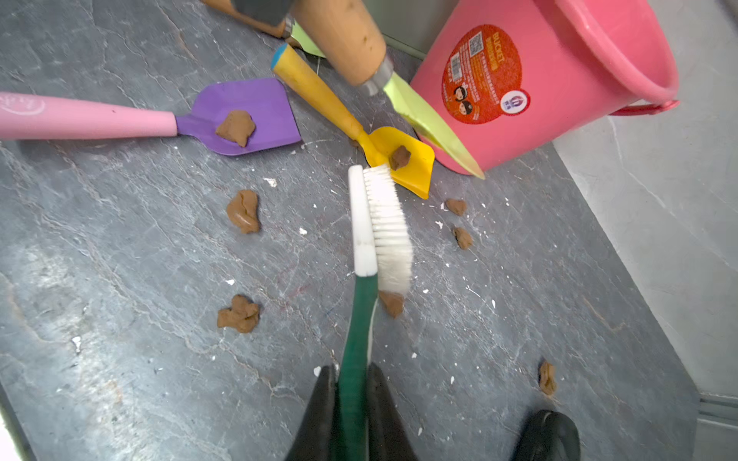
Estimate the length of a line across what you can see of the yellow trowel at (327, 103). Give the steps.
Actual span ≈ 20.1 cm
Edge pixels: (271, 64), (430, 177)
Span in pixels = √((430 − 271)² + (177 − 64)²) = 195 px
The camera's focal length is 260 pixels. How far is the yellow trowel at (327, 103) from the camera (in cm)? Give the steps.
Depth = focal length × actual span ÷ span in pixels = 260 × 20.1 ÷ 195 = 26.8 cm
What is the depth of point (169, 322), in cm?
18.2
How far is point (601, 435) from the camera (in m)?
0.335
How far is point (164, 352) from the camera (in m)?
0.176
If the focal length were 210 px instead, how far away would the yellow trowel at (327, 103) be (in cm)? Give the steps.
Depth = focal length × actual span ÷ span in pixels = 210 × 20.1 ÷ 195 = 21.6 cm
